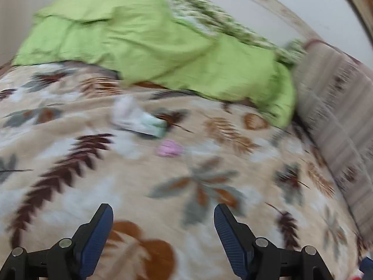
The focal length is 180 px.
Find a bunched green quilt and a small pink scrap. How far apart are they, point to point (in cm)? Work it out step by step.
Bunched green quilt: pixel (153, 41), depth ≈ 42.6 cm
Small pink scrap: pixel (171, 148), depth ≈ 30.2 cm
Difference in the image plane ≈ 31.7 cm
Depth difference = 42.6 - 30.2 = 12.4 cm
Distance = √(difference in the image plane² + depth difference²) = √(31.7² + 12.4²) = 34.0 cm
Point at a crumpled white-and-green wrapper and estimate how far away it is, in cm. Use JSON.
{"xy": [139, 119], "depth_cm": 30.7}
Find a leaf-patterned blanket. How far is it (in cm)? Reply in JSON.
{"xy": [135, 175], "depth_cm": 26.0}
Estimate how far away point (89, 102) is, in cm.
34.7
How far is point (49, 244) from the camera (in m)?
0.152
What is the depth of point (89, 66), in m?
0.463
